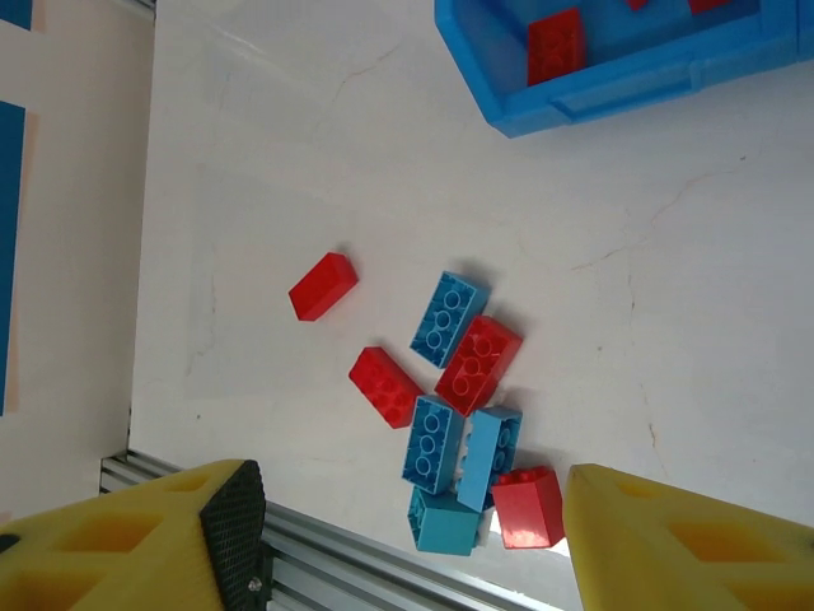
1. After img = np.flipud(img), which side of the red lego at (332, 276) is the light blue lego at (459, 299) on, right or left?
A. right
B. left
A
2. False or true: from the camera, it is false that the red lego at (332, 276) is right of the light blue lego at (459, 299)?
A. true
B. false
A
